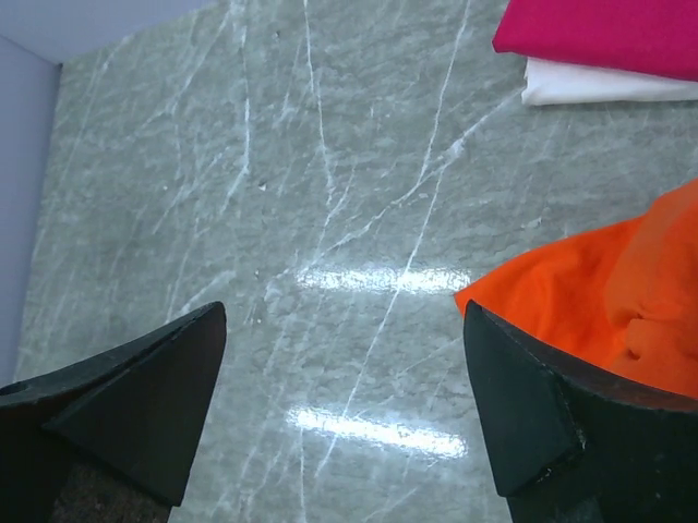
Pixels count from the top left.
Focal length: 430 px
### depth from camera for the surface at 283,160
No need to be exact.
51 centimeters

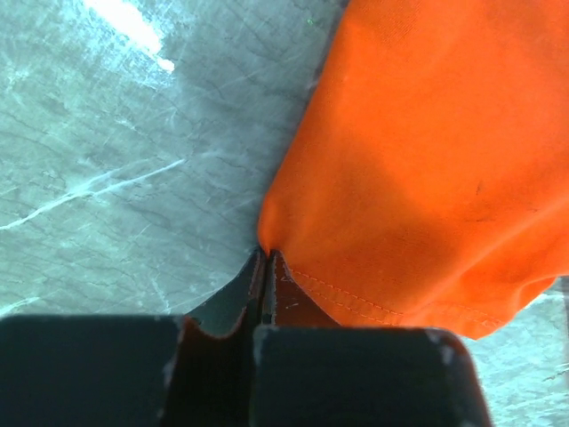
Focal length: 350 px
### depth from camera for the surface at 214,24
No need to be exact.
10 centimeters

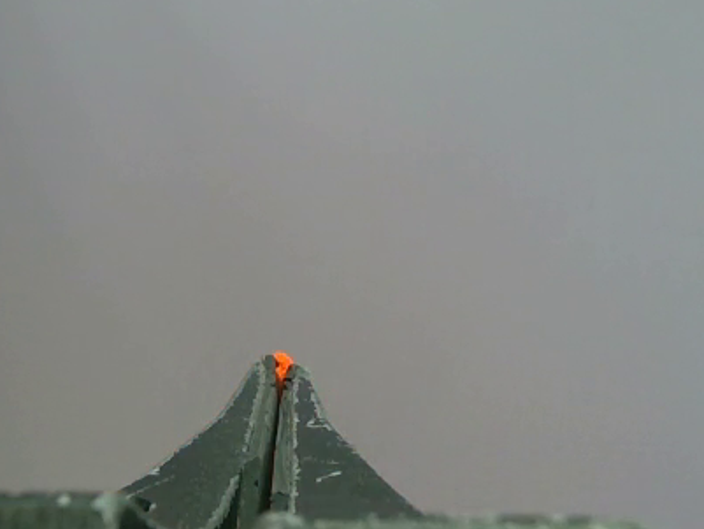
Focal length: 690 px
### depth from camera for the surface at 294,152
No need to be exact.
62 centimeters

